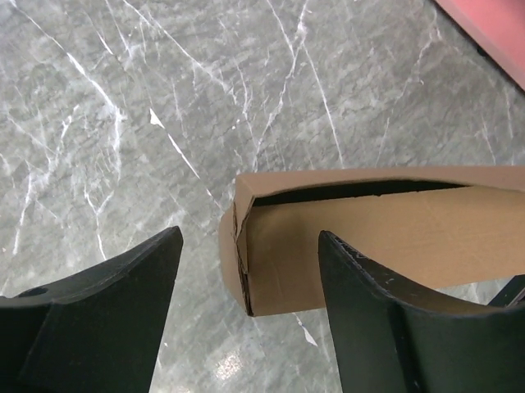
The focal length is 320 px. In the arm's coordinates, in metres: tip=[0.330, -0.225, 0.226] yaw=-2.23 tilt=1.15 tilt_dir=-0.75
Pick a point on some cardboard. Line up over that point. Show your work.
Cardboard: pixel (445, 227)
Going straight down, the gripper lands at: (242, 242)
Gap right in the image ≈ 0.124 m
Gap up in the image ≈ 0.013 m
Image right, in the arm's axes = (cos(yaw), sin(yaw)) = (cos(-2.23), sin(-2.23)) = (-0.612, -0.790)
Image up, in the arm's axes = (-sin(yaw), cos(yaw)) = (0.790, -0.612)
Move = gap right · image right + gap up · image up = 0.124 · (-0.612, -0.790) + 0.013 · (0.790, -0.612) = (-0.066, -0.106) m
Goal = tip + move = (0.330, -0.225) + (-0.066, -0.106) = (0.264, -0.331) m
Length of the move = √((-0.066)² + (-0.106)²) = 0.125 m
Lined up before moving (within 0.02 m)? 0.125 ≥ 0.02, so no
